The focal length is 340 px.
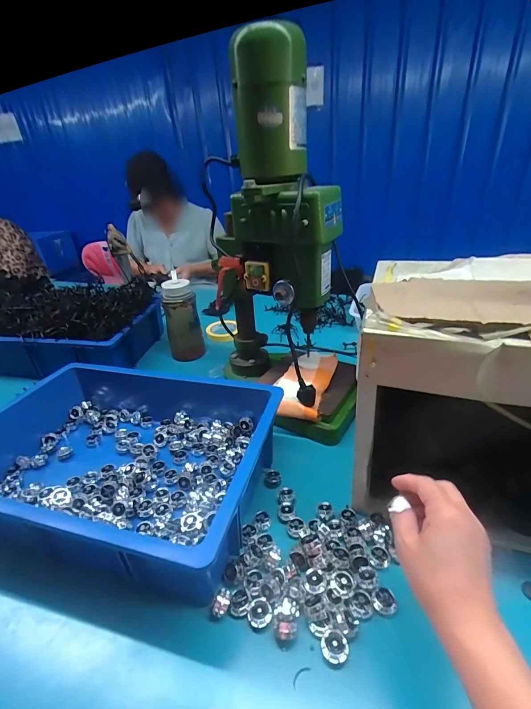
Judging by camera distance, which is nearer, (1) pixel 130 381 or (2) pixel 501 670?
(2) pixel 501 670

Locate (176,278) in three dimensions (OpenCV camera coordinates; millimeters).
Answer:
(-238, -202, 906)

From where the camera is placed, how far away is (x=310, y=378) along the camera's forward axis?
26.46 inches

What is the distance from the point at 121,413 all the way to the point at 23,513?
316 mm

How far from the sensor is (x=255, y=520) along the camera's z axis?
469 mm

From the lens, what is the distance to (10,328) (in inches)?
37.70

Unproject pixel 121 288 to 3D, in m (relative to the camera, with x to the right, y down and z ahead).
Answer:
(-0.441, -0.203, 1.037)

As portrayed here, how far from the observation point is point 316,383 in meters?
0.650

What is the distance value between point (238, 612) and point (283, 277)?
1.562 feet

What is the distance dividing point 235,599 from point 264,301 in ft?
2.957

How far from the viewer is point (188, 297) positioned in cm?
87.7

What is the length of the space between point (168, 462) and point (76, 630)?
0.780ft

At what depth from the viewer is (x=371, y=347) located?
14.00 inches

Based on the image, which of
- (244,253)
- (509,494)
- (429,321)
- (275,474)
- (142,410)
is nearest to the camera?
(429,321)

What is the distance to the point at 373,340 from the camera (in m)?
0.351

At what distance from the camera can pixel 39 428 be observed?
0.670 meters

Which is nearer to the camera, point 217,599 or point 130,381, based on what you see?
point 217,599

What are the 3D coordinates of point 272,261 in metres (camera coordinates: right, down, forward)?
(0.012, -0.165, 0.604)

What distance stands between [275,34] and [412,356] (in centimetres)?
50.2

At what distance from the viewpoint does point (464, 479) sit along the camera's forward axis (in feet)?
1.512

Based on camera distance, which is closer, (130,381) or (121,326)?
(130,381)

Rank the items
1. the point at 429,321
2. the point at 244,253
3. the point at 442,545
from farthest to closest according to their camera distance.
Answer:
1. the point at 244,253
2. the point at 429,321
3. the point at 442,545

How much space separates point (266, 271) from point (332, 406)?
0.272m
